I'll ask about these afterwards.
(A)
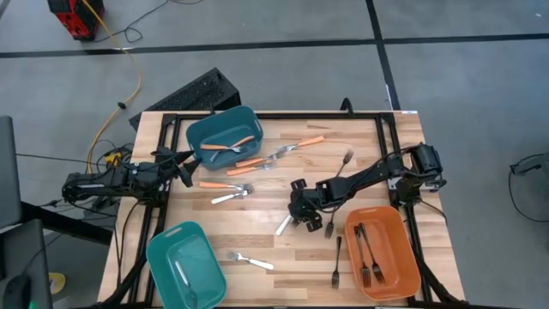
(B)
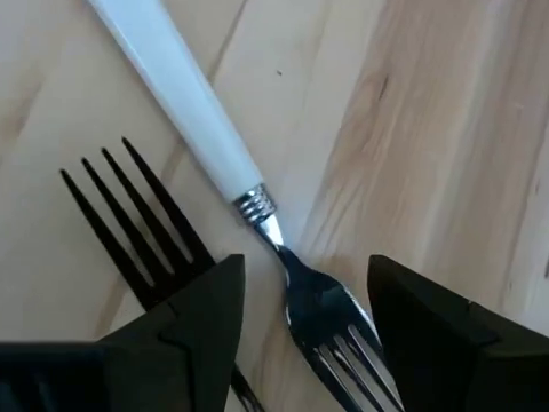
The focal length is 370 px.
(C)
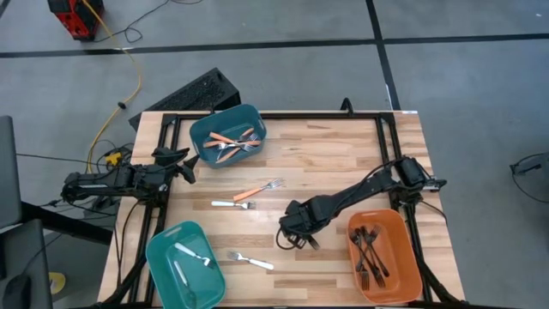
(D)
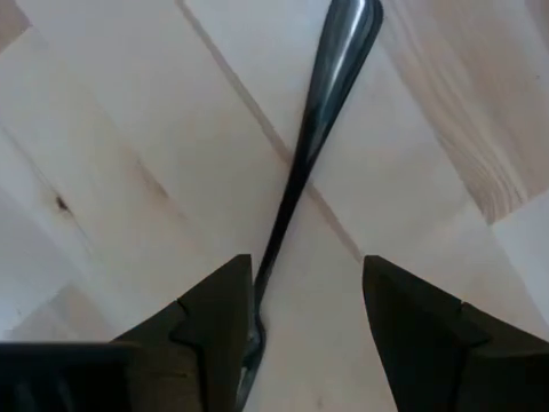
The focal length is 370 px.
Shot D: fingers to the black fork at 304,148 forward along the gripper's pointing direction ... 28 millimeters
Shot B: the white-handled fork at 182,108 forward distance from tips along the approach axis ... 12 millimeters
